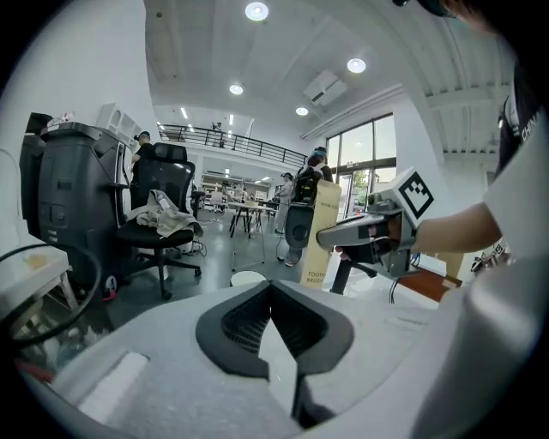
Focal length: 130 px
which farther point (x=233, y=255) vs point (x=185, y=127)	point (x=185, y=127)
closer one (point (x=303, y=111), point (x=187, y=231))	point (x=187, y=231)
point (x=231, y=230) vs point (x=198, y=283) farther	point (x=231, y=230)
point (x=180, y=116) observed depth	441 cm
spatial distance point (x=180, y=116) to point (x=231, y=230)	647 cm
